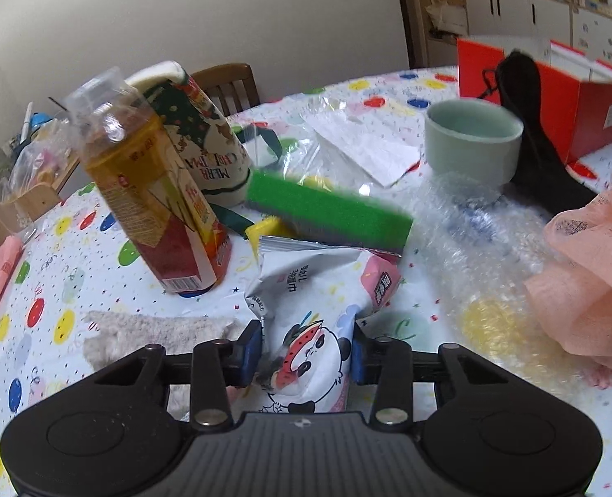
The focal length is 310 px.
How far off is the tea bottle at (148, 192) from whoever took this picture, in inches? The tea bottle at (148, 192) lies at roughly 7.1 in from the camera.
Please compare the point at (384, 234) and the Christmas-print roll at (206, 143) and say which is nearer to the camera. Checking the point at (384, 234) against the Christmas-print roll at (206, 143), the one with less depth is the point at (384, 234).
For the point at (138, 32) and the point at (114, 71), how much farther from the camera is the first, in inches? The distance from the camera to the point at (138, 32) exceeds that to the point at (114, 71) by 24.1 in.
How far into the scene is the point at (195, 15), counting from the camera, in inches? The z-distance from the camera to the point at (195, 15) is 31.2 in.
